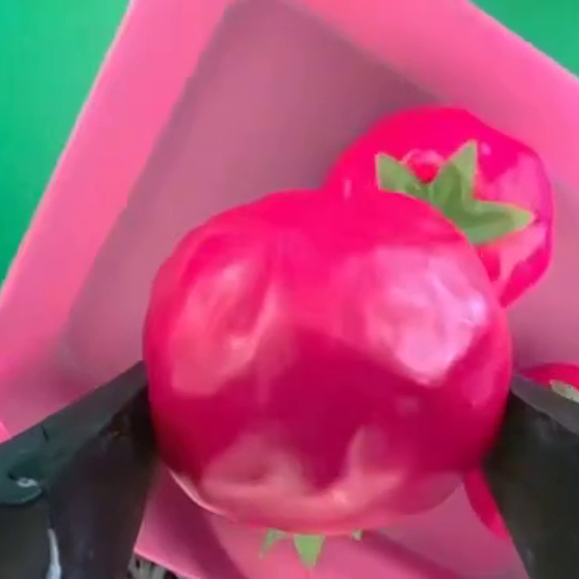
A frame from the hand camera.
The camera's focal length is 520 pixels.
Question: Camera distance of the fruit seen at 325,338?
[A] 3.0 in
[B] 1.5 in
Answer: A

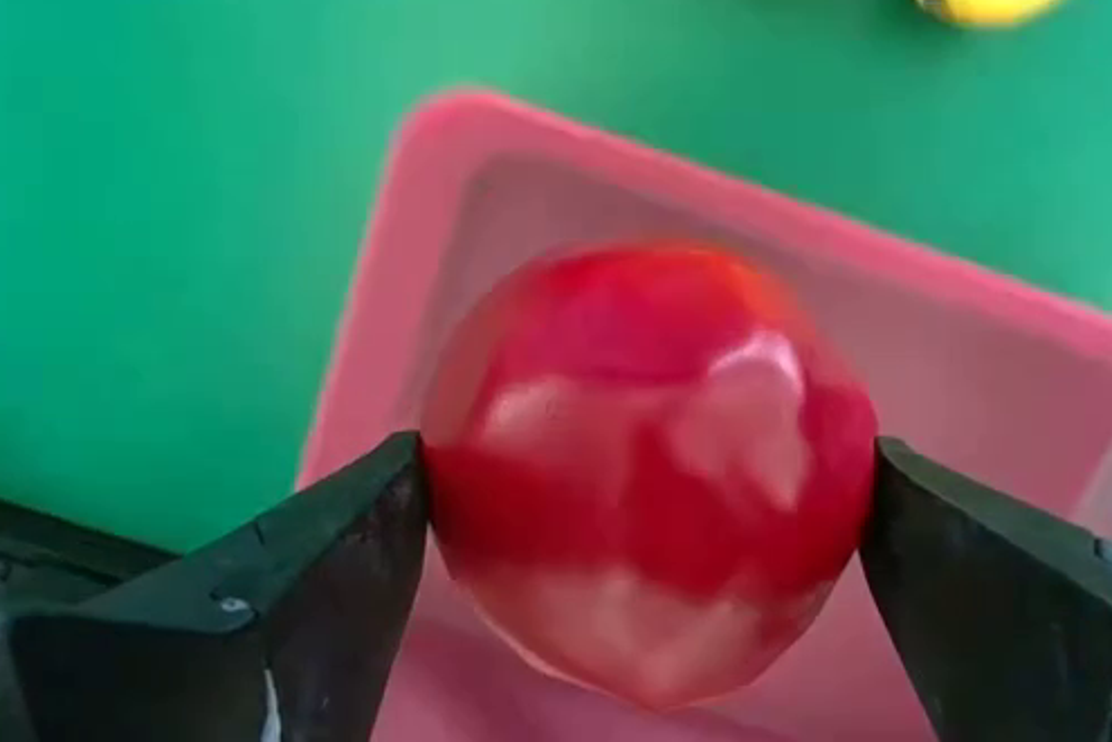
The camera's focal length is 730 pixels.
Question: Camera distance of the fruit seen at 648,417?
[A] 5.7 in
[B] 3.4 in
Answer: B

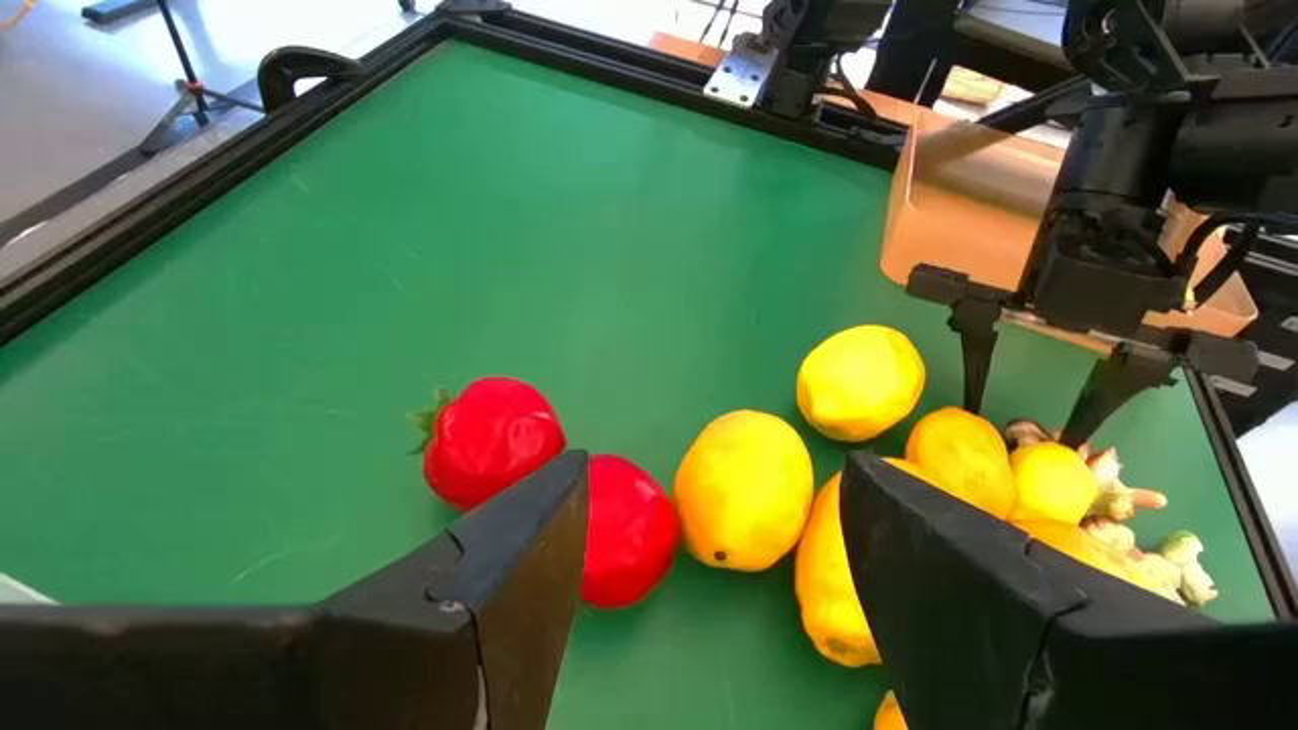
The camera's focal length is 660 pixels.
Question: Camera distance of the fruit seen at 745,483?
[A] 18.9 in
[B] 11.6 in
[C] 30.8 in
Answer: B

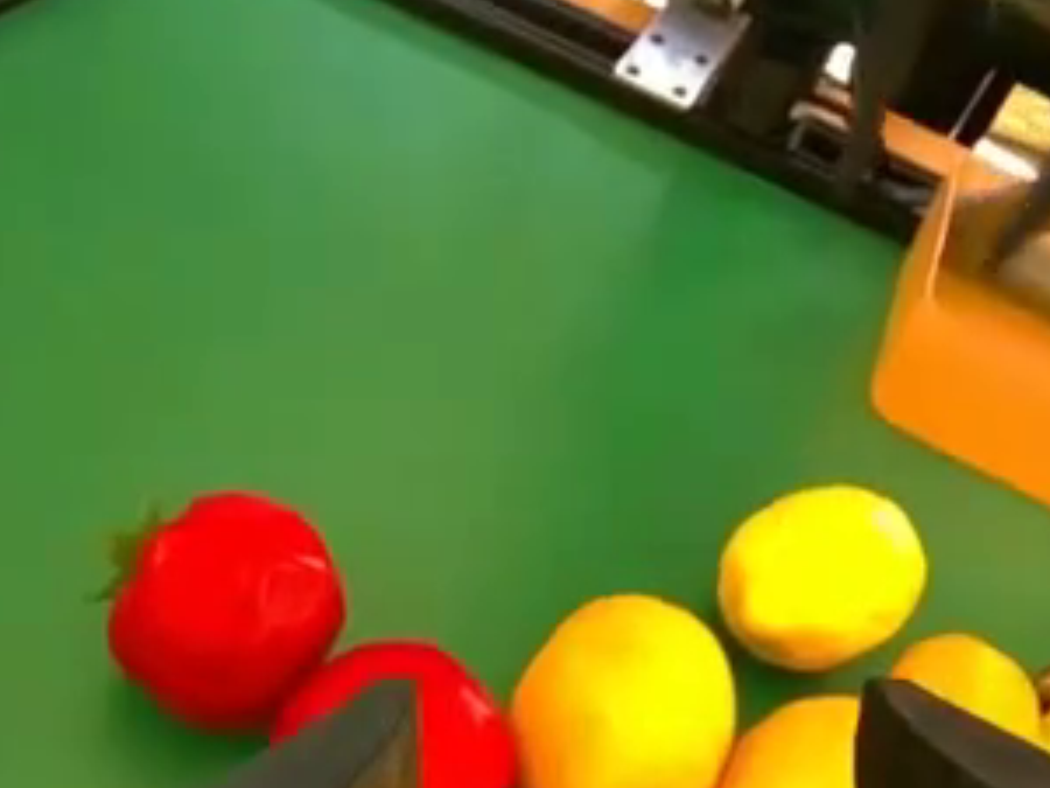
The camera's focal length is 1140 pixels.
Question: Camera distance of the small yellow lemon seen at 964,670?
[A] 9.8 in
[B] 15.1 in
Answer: B

